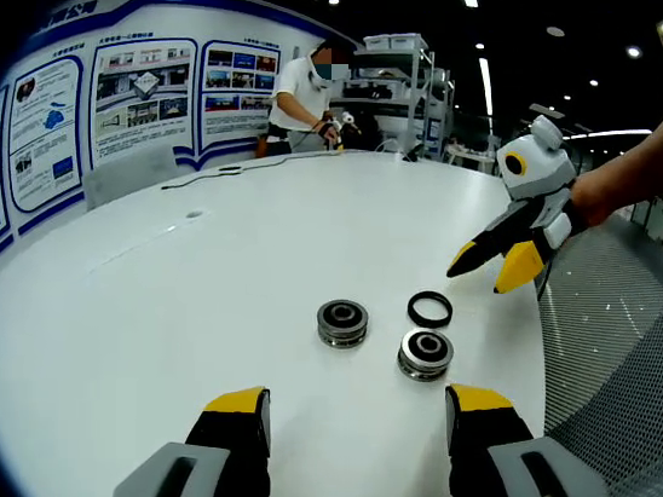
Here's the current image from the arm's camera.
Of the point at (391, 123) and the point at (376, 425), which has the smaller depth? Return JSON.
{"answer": "point at (376, 425)"}
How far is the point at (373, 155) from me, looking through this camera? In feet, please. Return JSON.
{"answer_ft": 4.8}
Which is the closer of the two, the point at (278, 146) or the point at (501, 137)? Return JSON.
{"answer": "point at (278, 146)"}
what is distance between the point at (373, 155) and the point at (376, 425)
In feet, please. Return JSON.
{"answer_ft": 4.9}
